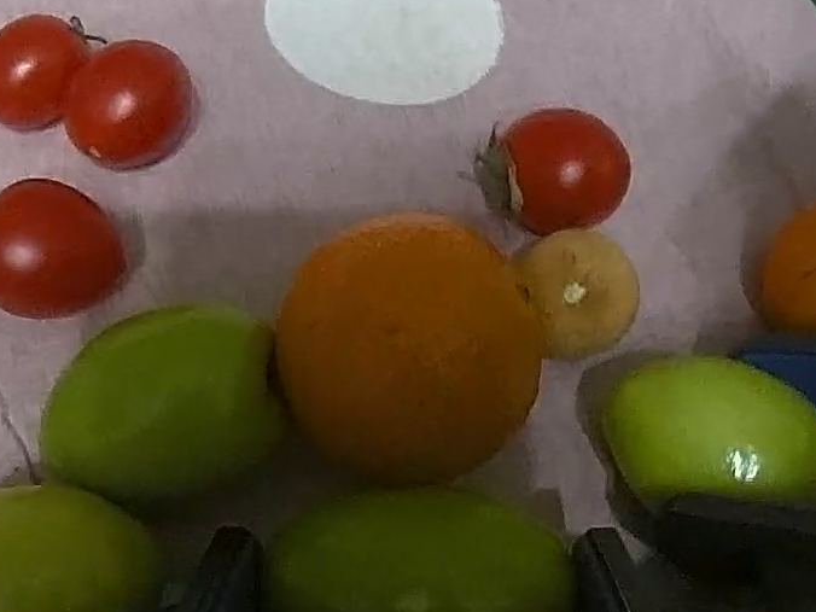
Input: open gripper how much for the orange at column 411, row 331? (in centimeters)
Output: 4.1
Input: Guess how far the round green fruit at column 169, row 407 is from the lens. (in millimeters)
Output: 109
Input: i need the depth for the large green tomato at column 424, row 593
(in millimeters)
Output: 100
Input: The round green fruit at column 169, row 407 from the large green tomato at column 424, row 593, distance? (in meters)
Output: 0.047
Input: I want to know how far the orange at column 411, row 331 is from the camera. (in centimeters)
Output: 11.1
